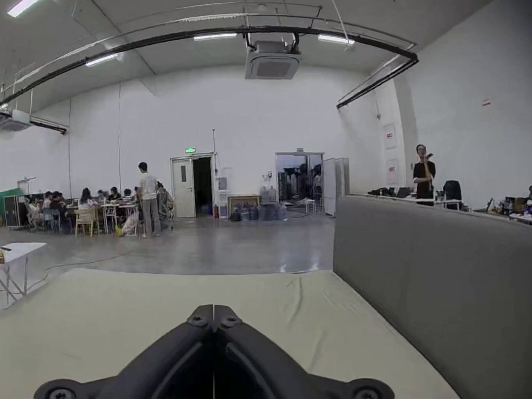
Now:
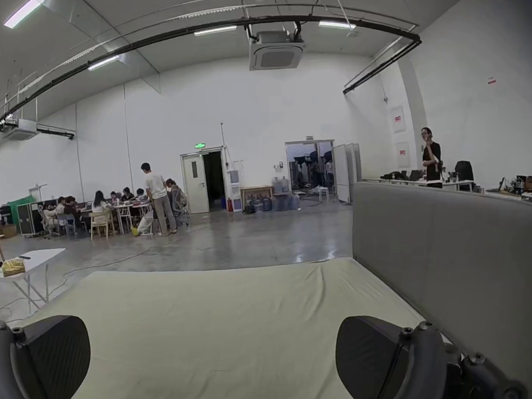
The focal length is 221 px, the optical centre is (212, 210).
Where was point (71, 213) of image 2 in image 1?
[57, 209]
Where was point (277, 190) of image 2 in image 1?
[264, 199]
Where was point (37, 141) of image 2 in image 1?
[30, 133]
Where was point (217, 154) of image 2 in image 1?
[207, 159]
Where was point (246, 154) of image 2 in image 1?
[236, 162]
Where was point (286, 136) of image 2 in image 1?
[276, 146]
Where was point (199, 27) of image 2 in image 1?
[198, 32]
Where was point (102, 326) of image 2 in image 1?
[76, 323]
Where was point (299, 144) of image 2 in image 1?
[289, 155]
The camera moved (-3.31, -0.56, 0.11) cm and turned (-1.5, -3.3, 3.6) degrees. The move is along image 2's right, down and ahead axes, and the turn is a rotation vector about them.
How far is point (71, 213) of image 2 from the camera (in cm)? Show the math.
Same point in image 1: (57, 209)
Lens distortion: too large to triangulate
Estimated depth ≈ 509.0 cm
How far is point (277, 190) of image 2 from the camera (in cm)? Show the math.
Same point in image 1: (264, 199)
Lens distortion: small
Without the rotation = (264, 199) rotated by (1.5, 3.3, -3.6) degrees = (277, 189)
Parallax in y = 189 - 190 = -1 px, too small to triangulate
Estimated depth ≈ 634.3 cm
